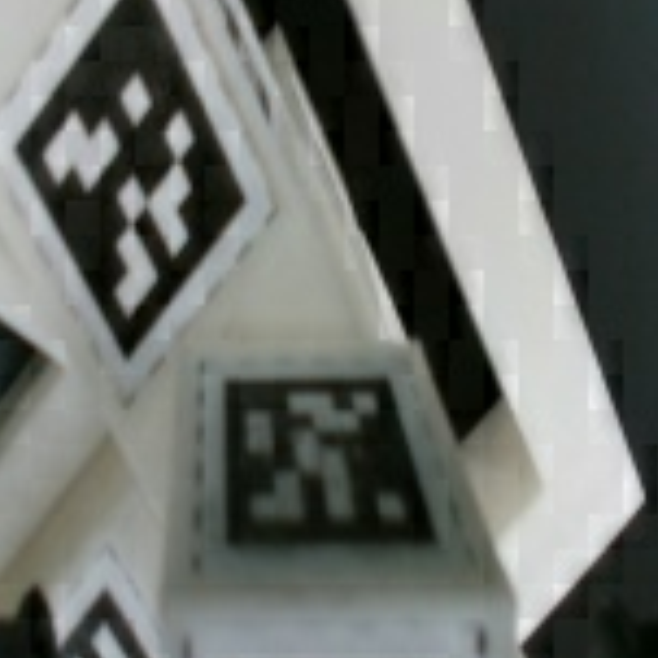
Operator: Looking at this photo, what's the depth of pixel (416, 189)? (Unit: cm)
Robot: 19.1
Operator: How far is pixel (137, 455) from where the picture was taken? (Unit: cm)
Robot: 9.1
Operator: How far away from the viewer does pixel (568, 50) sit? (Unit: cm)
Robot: 18.9
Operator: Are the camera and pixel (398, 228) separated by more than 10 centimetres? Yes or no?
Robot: Yes.
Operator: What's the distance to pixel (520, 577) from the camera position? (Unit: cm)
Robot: 18.4
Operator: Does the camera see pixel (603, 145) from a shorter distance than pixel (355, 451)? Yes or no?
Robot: No.
